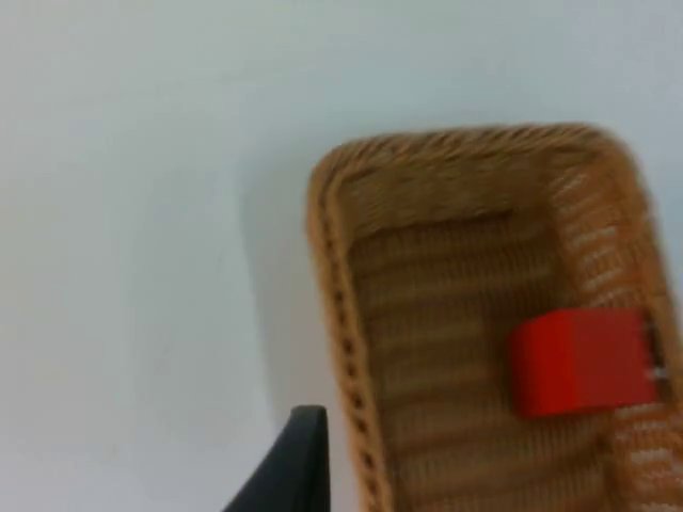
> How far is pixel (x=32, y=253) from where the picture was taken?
Looking through the camera, pixel (x=32, y=253) is about 0.341 m away.
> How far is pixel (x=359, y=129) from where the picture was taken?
Looking through the camera, pixel (x=359, y=129) is about 0.409 m away.
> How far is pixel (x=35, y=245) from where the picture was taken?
Looking through the camera, pixel (x=35, y=245) is about 0.342 m away.
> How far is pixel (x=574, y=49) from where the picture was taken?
Looking through the camera, pixel (x=574, y=49) is about 0.468 m away.
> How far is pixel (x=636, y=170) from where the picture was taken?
Looking through the camera, pixel (x=636, y=170) is about 0.373 m away.
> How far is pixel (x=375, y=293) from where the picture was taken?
Looking through the camera, pixel (x=375, y=293) is about 0.370 m away.
